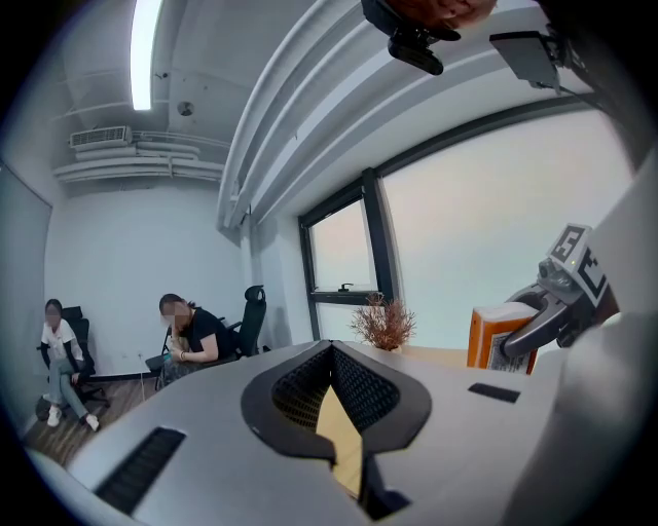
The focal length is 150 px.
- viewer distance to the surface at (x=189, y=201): 1752 millimeters
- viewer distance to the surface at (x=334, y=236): 1394 millimeters
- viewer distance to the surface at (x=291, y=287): 1529 millimeters
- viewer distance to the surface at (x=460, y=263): 716 millimeters
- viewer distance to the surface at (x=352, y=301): 1242 millimeters
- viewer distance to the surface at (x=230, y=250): 2130 millimeters
